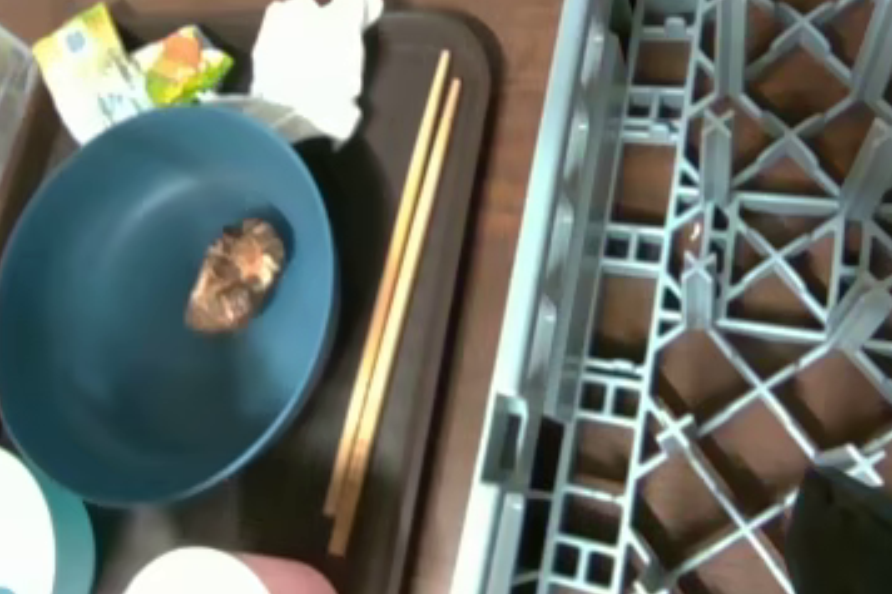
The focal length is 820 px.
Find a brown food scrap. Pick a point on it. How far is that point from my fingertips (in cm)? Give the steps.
Where the fingertips would meet: pixel (373, 543), depth ≈ 9.5 cm
Brown food scrap: pixel (241, 269), depth ≈ 41.5 cm
Ahead = object depth - fingertip depth = 41.5 - 9.5 = 32.0 cm
Right of the fingertips ≈ -6.8 cm
Down from the fingertips ≈ -2.2 cm
Distance = √(ahead² + right² + down²) = √(32.0² + (-6.8)² + (-2.2)²) = 32.8 cm
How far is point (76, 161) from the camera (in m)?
0.44
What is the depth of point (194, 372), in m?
0.43
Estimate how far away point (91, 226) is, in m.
0.46
